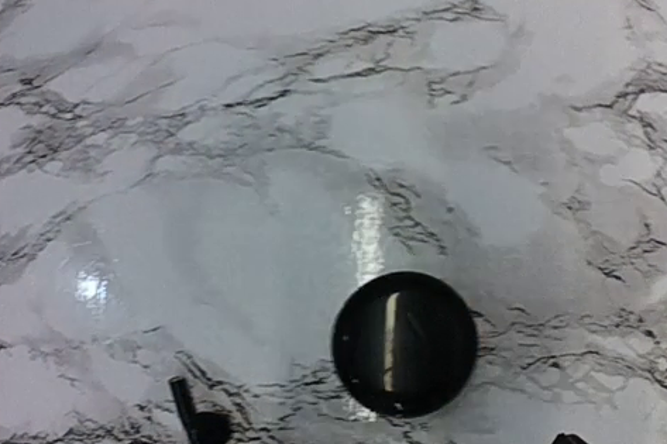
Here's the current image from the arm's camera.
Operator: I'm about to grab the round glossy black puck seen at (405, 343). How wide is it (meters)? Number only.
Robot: 0.048
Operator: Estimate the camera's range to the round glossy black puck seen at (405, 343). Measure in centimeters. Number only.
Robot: 15.3
